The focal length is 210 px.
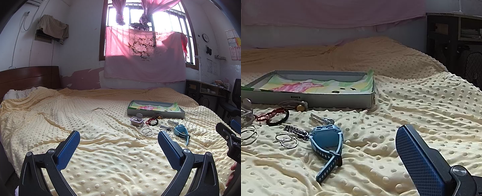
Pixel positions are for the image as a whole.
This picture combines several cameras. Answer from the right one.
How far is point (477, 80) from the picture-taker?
114.3 centimetres

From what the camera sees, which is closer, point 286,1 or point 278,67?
point 278,67

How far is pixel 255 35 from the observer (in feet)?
4.272

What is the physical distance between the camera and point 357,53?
1086 mm

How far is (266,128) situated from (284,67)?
74.1 cm

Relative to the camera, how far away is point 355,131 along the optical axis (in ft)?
1.224

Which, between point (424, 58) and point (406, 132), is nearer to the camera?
point (406, 132)

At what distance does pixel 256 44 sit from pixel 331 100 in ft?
3.847

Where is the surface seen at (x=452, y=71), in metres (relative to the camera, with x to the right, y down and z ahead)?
(0.574, -0.142, 1.178)

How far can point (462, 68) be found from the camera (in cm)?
111.8

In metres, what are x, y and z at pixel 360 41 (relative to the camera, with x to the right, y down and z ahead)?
(0.001, -0.342, 1.231)

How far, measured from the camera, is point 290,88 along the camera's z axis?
599 mm

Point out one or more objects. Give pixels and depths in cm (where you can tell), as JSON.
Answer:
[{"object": "shallow grey cardboard tray", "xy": [306, 97], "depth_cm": 46.6}, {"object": "pale beaded strand", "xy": [321, 118]}, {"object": "small silver-framed clear box", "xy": [241, 114]}, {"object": "red-and-black cord bracelet", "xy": [274, 118]}, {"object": "dark beaded chain", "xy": [296, 132]}, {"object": "blue plastic wristwatch", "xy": [328, 143], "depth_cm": 33.9}]

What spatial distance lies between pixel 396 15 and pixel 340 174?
1278 mm

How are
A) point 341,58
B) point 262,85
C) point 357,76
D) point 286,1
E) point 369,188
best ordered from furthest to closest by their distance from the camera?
1. point 286,1
2. point 341,58
3. point 357,76
4. point 262,85
5. point 369,188

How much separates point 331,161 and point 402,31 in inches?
51.20

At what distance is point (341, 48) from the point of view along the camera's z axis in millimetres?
1233

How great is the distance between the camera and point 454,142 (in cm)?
32.9
